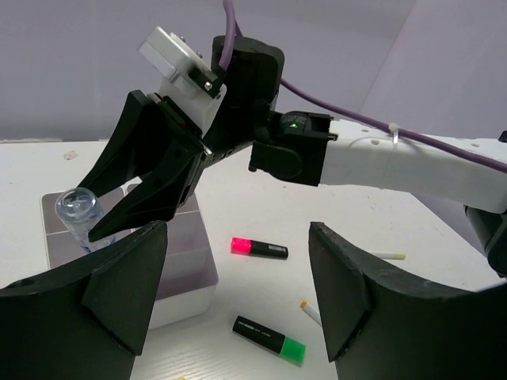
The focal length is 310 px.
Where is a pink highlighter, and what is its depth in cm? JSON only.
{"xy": [245, 247], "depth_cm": 54.9}
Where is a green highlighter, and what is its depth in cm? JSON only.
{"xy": [289, 348], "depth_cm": 42.5}
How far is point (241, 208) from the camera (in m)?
0.646
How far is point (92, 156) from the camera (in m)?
0.655
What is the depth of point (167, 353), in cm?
39.6
